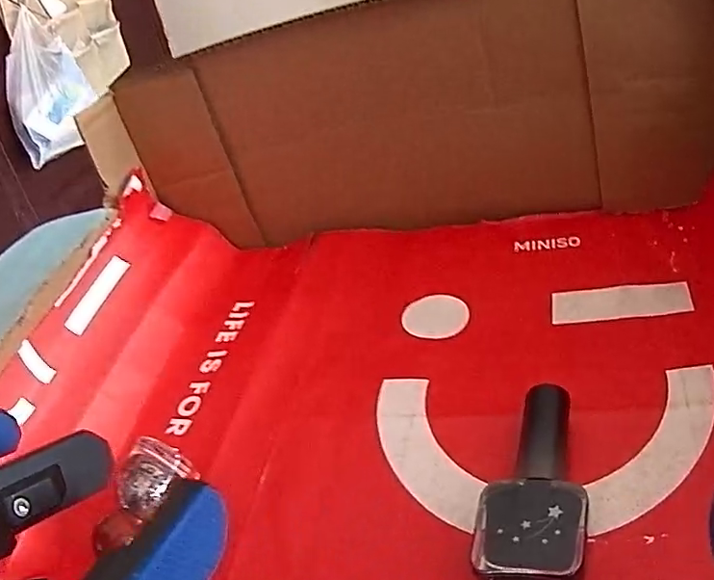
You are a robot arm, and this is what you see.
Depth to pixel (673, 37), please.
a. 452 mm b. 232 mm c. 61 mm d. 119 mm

b

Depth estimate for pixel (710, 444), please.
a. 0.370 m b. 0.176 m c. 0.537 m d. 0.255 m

b

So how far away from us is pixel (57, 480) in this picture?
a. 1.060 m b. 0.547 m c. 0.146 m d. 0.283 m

c

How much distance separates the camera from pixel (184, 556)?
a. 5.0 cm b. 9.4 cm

b

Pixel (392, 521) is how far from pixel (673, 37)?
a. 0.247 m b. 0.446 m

a

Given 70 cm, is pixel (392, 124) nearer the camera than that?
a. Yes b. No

a

